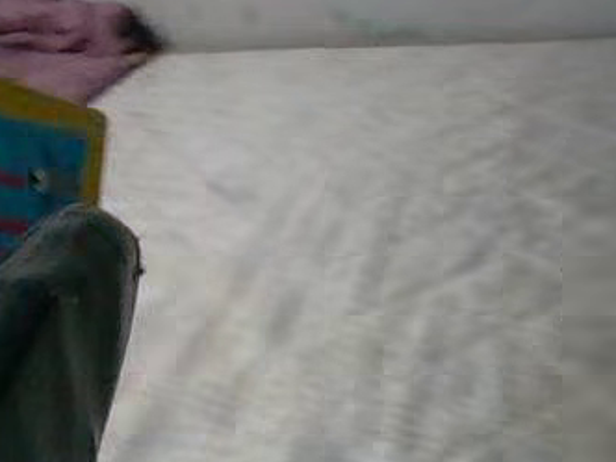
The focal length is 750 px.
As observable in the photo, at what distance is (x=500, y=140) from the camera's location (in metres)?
1.006

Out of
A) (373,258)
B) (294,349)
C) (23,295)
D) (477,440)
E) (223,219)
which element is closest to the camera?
(23,295)

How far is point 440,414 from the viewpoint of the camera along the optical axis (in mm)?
617

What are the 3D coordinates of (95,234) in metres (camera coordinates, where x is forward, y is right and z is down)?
(0.091, -0.025, 0.000)

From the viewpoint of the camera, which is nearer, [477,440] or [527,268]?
[477,440]

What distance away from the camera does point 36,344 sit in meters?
0.069

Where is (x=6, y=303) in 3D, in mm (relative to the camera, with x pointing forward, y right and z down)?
(70, -28, 7)

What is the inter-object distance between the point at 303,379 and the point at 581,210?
1.259 feet

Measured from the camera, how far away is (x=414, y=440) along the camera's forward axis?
0.599m

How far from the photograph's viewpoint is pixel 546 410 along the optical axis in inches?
23.88

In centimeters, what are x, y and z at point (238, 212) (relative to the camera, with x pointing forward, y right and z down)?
(94.5, -8.6, -2.3)

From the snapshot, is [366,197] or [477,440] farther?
[366,197]

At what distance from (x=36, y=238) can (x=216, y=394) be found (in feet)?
2.002

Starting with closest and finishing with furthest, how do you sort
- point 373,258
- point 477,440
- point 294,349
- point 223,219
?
point 477,440 < point 294,349 < point 373,258 < point 223,219

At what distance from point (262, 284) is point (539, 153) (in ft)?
1.342

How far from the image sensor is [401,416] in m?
0.621

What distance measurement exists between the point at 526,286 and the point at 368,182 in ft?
0.921

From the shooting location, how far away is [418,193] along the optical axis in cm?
91.8

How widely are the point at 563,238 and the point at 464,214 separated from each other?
4.59 inches

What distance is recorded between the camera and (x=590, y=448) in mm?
569

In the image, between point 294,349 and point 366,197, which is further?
point 366,197

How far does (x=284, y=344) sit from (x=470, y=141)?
443mm

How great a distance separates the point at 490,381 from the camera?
25.28 inches
